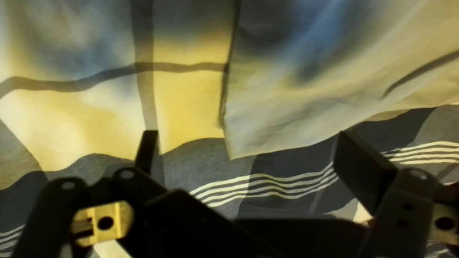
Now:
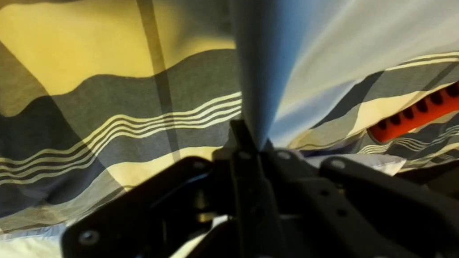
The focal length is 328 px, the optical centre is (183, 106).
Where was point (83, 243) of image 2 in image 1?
on the gripper
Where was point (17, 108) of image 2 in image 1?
[7, 182]
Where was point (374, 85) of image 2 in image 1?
hidden
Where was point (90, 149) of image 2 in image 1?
hidden
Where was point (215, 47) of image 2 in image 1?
[213, 136]
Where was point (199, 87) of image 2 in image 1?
[194, 171]
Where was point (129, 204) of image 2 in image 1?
on the gripper
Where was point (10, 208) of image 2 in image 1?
out of view
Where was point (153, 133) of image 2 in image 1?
hidden
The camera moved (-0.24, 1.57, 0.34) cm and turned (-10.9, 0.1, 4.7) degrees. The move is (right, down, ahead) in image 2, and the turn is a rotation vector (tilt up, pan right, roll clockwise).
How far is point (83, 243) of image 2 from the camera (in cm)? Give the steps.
In image 1: it moves with the camera, so can't triangulate
Estimated depth ≈ 8.3 cm
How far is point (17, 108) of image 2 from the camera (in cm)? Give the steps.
In image 1: (7, 182)
Lens distortion: small
Without the rotation = (7, 182) rotated by (10.9, -0.1, -4.7) degrees = (16, 132)
Disparity in y = 132 − 108 = 24 px
Pixels from centre = 132 − 106 = 26 px
Depth = (focal length × move down − pixels from centre × move ahead) / disparity = (328 × 1.57 − 26 × 0.34) / 24 = (514.96 − 8.84) / 24 = 506.12 / 24 = 21.1 cm
